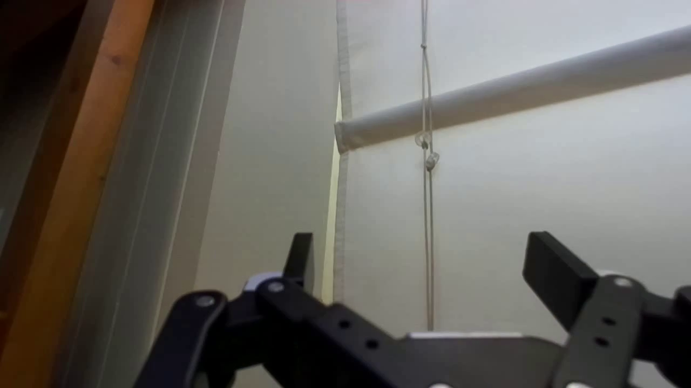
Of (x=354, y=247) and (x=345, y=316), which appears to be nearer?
(x=345, y=316)

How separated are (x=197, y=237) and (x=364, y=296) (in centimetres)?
19.7

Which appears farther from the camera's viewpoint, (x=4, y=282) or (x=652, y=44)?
(x=4, y=282)

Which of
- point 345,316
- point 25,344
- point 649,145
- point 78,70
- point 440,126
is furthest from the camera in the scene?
point 78,70

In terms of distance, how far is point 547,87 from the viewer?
0.22 meters

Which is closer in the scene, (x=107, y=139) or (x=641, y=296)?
(x=641, y=296)

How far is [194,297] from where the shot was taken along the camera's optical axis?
107 mm

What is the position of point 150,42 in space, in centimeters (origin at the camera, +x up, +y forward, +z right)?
(22.6, 57.9, -28.9)

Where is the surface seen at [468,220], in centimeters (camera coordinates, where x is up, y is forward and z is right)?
(-1.3, 22.8, 6.9)

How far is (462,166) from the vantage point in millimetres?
238

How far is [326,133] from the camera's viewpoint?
320mm

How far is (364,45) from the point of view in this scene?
0.30 meters

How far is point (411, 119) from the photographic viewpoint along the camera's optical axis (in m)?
0.26

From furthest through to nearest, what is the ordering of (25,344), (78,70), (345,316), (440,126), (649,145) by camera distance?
(78,70), (25,344), (440,126), (649,145), (345,316)

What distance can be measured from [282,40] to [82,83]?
0.646 ft

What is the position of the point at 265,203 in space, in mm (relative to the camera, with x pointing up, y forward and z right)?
(-6, 334, -70)

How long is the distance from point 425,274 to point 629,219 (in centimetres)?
10.4

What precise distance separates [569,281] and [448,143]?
133 millimetres

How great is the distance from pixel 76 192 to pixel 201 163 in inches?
4.37

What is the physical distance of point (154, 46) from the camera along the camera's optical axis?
1.843 ft

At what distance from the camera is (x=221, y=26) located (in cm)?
46.8

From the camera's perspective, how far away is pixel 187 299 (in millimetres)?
107

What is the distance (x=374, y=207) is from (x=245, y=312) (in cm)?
16.1
